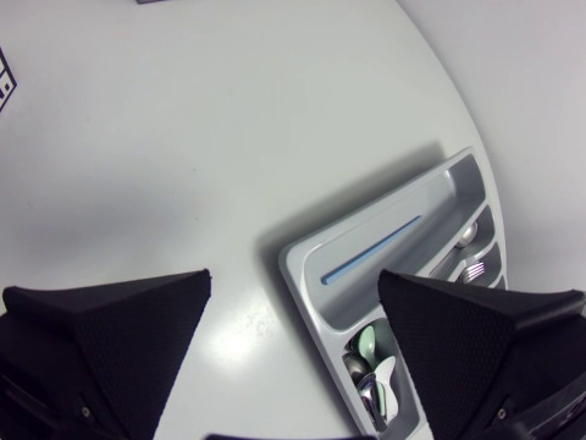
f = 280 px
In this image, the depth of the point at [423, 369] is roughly 69 millimeters.
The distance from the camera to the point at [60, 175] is 147 millimeters.
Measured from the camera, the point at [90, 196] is 159 millimeters away.
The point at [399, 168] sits 333 millimeters from the camera.
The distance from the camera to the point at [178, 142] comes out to 198 millimeters.
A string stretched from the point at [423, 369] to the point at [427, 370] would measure 3 millimeters.
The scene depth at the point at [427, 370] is 66 millimeters.
